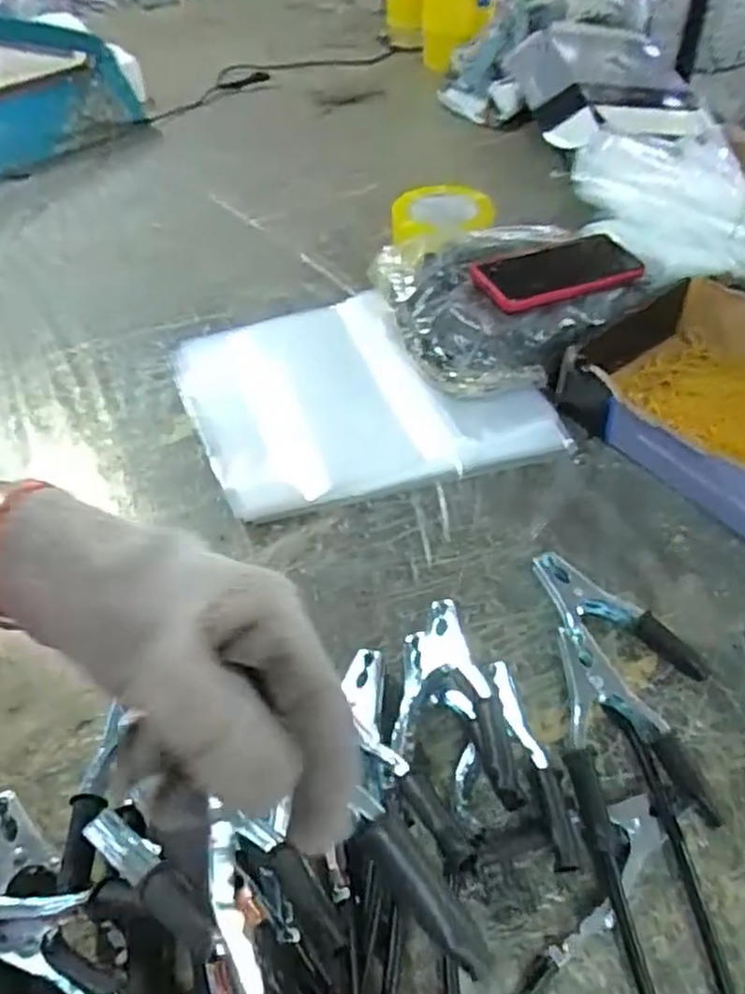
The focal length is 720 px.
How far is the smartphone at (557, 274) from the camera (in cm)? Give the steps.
Opposite edges: (480, 293), (632, 255)
True span parallel to the image plane ≈ 15.4 cm
Span in the image = √((632 - 480)² + (293 - 255)²) = 157 px
Distance = focal length × true span / span in the image = 720 × 15.4 / 157 = 70.6 cm
